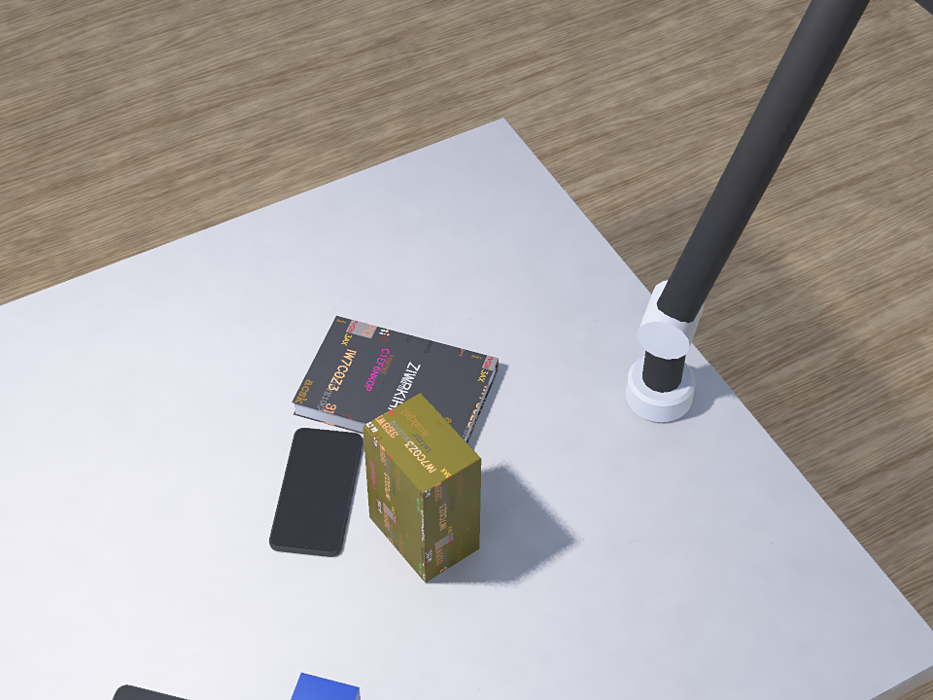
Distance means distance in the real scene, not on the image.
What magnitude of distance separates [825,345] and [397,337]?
113.0cm

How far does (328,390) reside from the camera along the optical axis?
66.77 inches

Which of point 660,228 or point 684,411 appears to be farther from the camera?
point 660,228

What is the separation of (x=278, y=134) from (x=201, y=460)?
55.34 inches

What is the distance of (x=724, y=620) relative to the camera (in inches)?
60.91

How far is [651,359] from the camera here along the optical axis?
1649 mm

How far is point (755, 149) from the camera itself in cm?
139.5

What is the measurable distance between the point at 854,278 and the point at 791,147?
0.329m

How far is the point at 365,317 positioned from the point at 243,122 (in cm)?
130.0

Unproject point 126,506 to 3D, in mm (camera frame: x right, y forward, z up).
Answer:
(-341, 1627, -156)

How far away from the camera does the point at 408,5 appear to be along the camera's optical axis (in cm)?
321.4

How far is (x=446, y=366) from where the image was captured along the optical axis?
1718mm

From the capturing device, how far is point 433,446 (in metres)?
1.488

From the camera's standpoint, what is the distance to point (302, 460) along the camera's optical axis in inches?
65.14

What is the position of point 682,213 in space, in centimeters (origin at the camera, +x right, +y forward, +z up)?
(38.0, 284.9, 24.0)

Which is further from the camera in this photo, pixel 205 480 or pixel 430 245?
pixel 430 245
